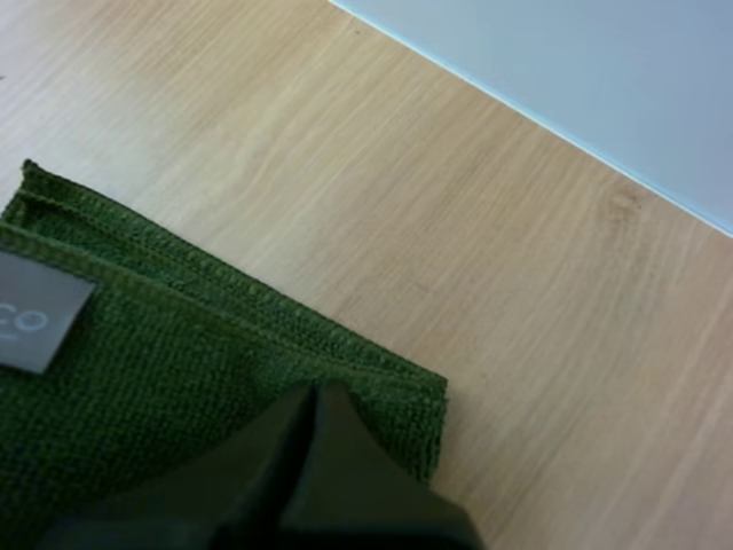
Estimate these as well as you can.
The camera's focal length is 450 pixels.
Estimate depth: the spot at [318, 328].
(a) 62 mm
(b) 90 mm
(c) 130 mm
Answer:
c
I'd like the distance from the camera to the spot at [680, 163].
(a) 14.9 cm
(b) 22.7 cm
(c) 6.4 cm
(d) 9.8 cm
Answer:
a
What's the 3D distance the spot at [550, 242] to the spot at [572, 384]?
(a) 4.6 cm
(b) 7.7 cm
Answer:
a
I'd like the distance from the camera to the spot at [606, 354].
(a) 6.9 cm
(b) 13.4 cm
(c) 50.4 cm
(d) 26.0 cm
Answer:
b
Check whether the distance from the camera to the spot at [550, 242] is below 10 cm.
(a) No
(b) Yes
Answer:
a
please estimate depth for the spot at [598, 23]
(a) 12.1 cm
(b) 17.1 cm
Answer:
b
